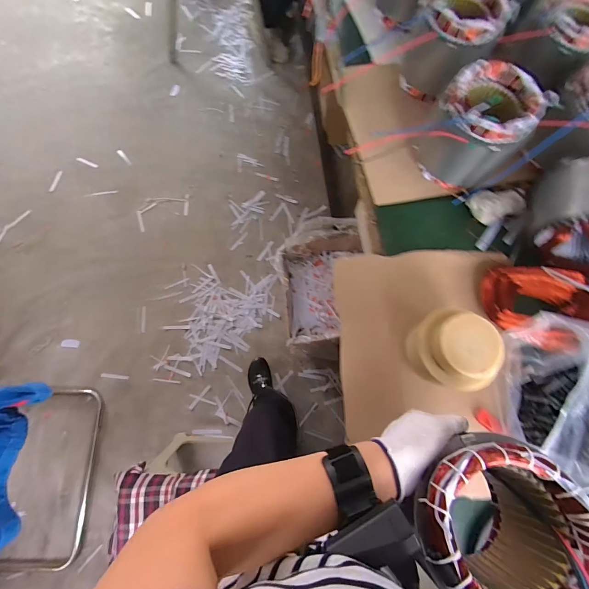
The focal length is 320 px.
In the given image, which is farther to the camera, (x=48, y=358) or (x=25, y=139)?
(x=25, y=139)

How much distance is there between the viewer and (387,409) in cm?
57.5

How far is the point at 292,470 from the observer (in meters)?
0.29

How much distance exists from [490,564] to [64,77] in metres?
2.61

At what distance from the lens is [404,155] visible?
2.127 feet

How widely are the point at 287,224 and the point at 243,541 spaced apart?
1371 millimetres

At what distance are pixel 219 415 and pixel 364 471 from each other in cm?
111.5

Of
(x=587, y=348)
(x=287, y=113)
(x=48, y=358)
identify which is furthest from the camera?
(x=287, y=113)

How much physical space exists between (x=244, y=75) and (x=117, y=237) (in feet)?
3.83

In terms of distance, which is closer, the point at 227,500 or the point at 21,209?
the point at 227,500

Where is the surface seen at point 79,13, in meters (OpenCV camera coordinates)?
(-1.267, -1.654, 1.882)

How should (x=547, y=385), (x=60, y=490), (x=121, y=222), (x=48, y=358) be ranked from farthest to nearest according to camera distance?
(x=121, y=222)
(x=48, y=358)
(x=60, y=490)
(x=547, y=385)

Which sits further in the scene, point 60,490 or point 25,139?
point 25,139

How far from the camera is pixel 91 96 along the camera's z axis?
5.785 feet

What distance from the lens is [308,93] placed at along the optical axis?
68.93 inches

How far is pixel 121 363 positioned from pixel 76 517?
56.5cm

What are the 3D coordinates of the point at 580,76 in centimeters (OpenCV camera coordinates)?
(49.5, -37.7, 55.2)

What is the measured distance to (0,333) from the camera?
1.38 metres

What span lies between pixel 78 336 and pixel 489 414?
1489 mm

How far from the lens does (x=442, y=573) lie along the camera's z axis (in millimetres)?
263

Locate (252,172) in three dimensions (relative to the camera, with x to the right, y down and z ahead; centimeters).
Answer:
(-20.9, -61.3, 160.6)

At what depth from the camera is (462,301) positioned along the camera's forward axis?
0.56 meters

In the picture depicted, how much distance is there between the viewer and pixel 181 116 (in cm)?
171.0
